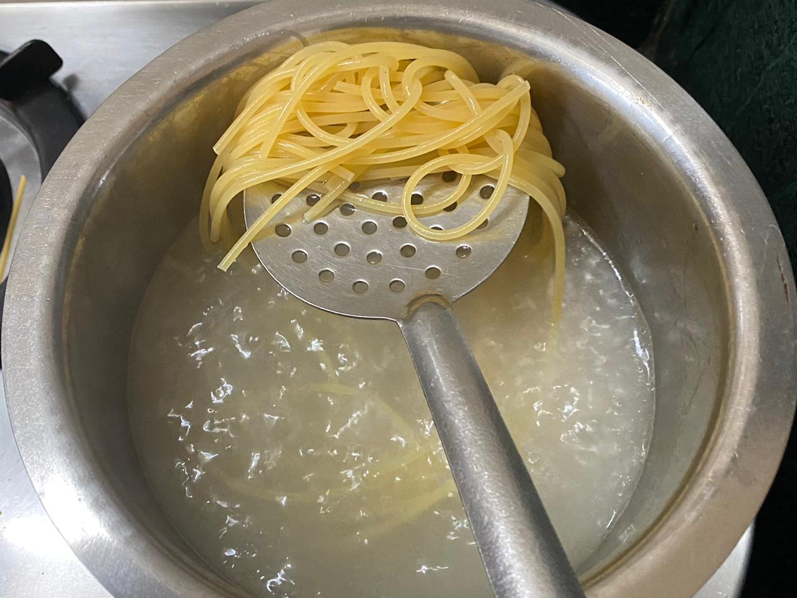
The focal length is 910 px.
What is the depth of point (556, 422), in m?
0.343
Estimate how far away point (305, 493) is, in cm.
32.8
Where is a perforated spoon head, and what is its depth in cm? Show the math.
Pixel: (383, 246)
Endpoints: (258, 256), (517, 239)
Apparent size = sqrt((517 - 258)**2 + (256 - 239)**2) = 260 px
Real size ~ 9.6 cm
Distance = focal length * real size / apparent size = 910 * 9.6 / 260 = 33.6 cm
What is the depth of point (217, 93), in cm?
33.5
